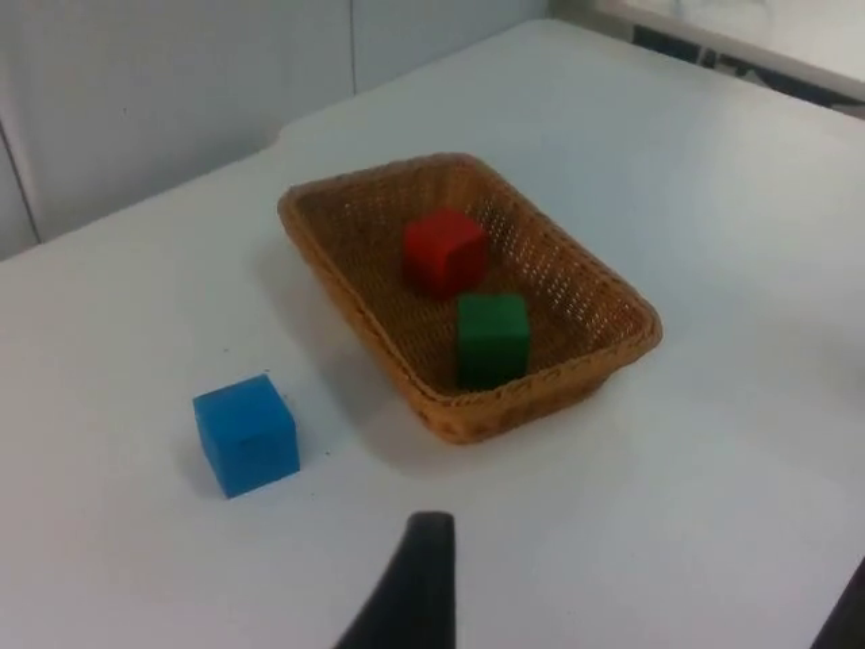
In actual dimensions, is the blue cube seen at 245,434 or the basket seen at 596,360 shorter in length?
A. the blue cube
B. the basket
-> A.
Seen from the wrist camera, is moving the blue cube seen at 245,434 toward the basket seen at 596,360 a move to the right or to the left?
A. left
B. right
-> B.
